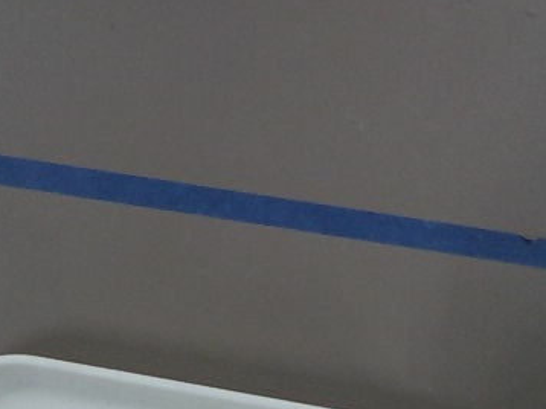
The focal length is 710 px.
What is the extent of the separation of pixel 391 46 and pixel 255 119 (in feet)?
0.170

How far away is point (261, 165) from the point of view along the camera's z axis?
0.775 ft

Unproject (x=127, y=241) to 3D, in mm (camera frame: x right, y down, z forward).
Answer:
(-48, 12, 231)

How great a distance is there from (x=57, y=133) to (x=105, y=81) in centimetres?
2.4

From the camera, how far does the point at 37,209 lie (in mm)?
232

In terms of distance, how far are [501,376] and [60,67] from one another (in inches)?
6.96

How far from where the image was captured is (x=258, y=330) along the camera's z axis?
22.7 centimetres

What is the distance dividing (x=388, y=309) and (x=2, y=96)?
14.6 cm

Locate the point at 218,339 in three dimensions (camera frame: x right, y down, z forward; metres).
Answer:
(-0.018, 0.044, 0.226)

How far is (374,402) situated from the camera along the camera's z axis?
22.4 cm

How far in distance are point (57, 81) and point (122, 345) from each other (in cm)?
9.1

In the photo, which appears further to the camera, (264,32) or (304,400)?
(264,32)

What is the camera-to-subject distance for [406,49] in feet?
0.800

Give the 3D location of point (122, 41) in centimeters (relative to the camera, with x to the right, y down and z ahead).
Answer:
(-5.0, -5.4, 24.3)

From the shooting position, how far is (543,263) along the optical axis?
0.763 ft

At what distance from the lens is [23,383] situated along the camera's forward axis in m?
0.217

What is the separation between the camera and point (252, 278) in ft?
0.754

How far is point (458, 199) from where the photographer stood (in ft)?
0.773

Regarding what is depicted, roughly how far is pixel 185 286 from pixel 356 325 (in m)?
0.057
